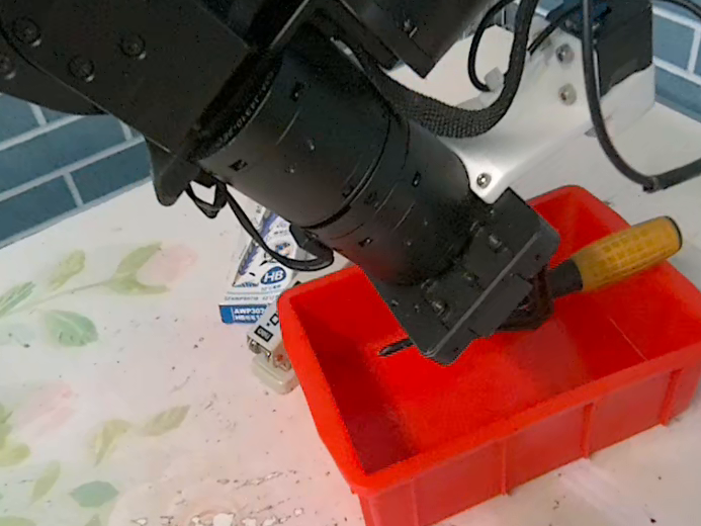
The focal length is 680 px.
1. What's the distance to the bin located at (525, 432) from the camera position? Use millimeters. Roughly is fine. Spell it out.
three hundred twelve millimetres
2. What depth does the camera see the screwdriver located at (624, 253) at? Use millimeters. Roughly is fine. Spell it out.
three hundred forty-five millimetres
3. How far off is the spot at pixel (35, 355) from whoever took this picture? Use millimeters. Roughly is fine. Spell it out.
four hundred sixty-four millimetres
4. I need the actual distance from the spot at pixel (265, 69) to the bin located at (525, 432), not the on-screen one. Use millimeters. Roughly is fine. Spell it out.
two hundred one millimetres
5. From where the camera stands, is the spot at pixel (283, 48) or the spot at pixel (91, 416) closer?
the spot at pixel (283, 48)
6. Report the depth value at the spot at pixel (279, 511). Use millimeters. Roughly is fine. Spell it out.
three hundred fifty-seven millimetres
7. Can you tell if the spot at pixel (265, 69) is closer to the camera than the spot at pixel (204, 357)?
yes
